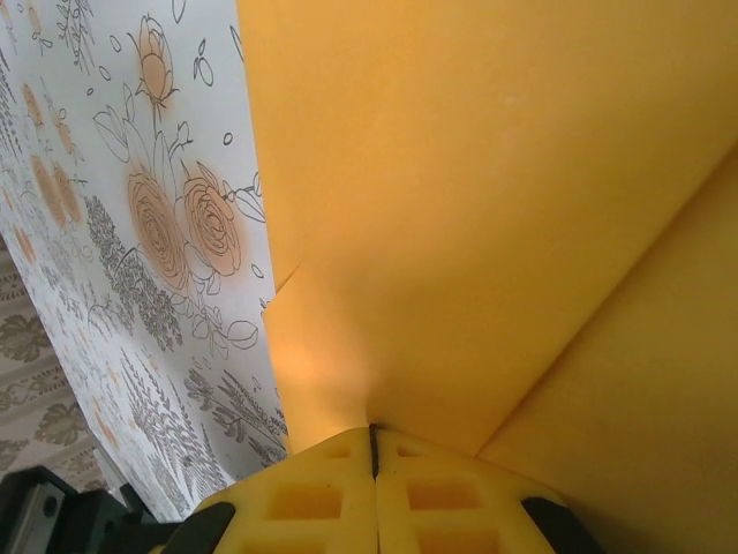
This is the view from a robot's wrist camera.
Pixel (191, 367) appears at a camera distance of 169 millimeters.
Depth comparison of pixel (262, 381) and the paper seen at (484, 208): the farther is pixel (262, 381).
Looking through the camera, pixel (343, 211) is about 79 millimeters away.
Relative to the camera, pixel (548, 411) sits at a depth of 66 millimeters.
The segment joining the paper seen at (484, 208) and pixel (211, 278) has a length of 88 millimeters.
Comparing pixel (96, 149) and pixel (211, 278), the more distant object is pixel (96, 149).
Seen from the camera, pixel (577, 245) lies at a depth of 55 millimeters.
